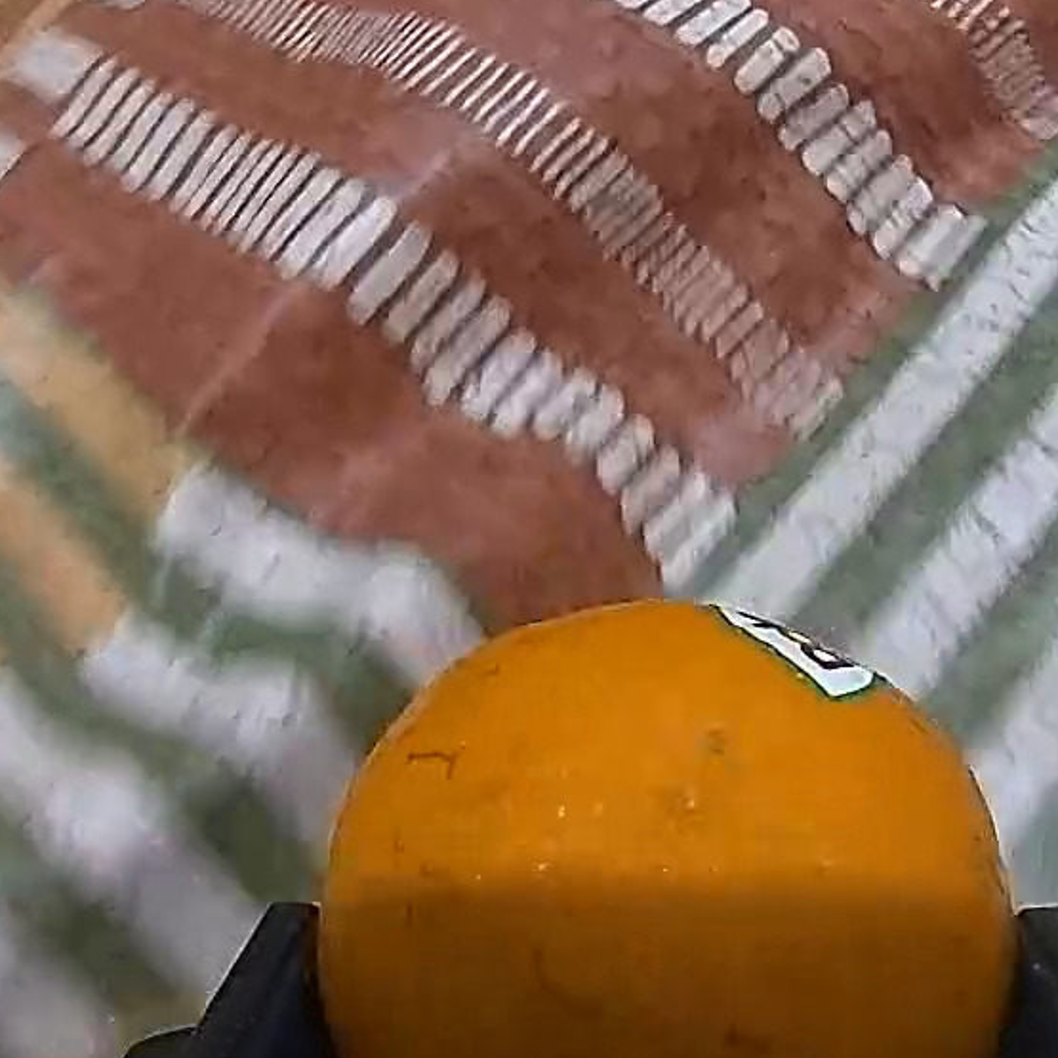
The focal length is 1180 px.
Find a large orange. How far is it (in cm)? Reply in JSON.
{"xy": [668, 912], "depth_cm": 7.9}
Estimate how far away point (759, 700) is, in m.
0.088
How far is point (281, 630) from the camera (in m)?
0.141
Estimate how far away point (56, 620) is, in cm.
14.7
